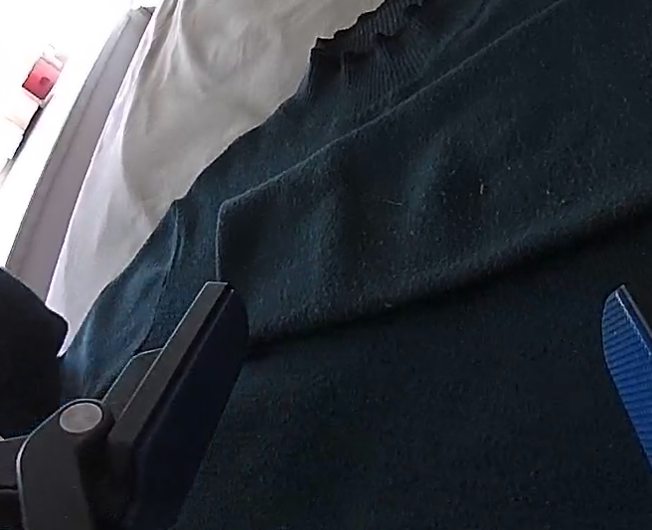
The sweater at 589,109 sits 22.6 centimetres from the camera.
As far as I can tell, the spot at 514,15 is 28.6 centimetres from the camera.
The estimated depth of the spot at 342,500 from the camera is 25.2 centimetres.
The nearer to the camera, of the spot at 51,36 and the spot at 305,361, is the spot at 305,361.
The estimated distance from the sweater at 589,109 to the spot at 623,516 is 15.9 centimetres.
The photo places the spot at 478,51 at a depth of 29.7 centimetres.
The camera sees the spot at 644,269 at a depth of 19.0 centimetres.
